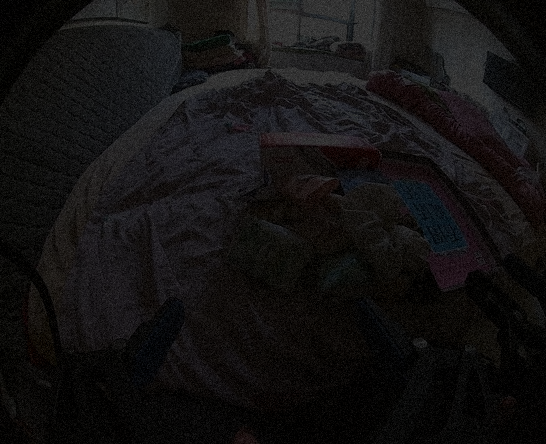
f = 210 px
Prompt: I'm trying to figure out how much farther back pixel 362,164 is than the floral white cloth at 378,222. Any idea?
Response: About 103 mm

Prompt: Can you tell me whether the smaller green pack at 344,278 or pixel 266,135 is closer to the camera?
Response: The smaller green pack at 344,278

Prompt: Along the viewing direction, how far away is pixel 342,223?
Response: About 204 mm

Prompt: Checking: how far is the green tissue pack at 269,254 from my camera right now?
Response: About 203 mm

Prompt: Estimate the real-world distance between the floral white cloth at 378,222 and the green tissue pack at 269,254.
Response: About 107 mm

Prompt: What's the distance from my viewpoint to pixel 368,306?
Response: About 97 mm

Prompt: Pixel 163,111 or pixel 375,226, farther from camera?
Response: Pixel 163,111

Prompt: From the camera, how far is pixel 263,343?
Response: About 180 mm

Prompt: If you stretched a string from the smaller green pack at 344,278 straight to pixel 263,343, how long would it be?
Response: About 96 mm

